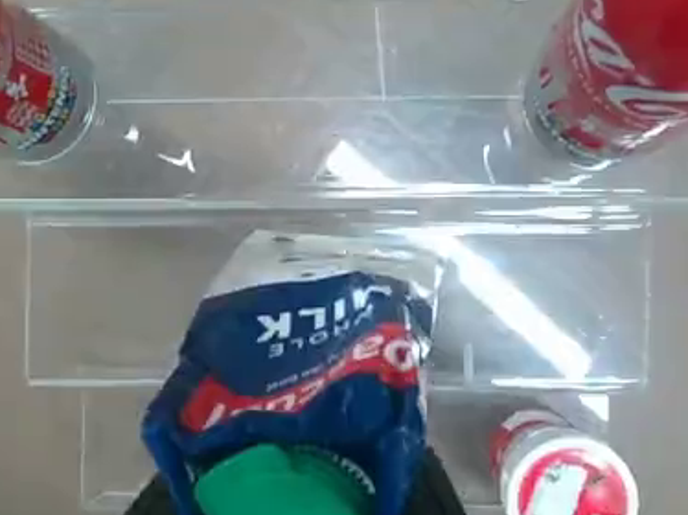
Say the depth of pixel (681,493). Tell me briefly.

Looks like 0.400 metres.

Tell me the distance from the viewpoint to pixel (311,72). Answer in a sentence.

The depth is 0.260 metres.

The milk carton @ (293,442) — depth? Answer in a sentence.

It's roughly 0.112 metres from the lens.

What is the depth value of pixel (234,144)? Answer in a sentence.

The camera is 0.264 metres from pixel (234,144).

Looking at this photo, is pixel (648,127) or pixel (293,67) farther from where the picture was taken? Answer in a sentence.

Pixel (293,67) lies farther out.

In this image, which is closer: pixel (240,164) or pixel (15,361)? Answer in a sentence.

Pixel (240,164) sits closer.

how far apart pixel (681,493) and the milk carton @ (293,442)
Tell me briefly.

Close to 0.366 metres.

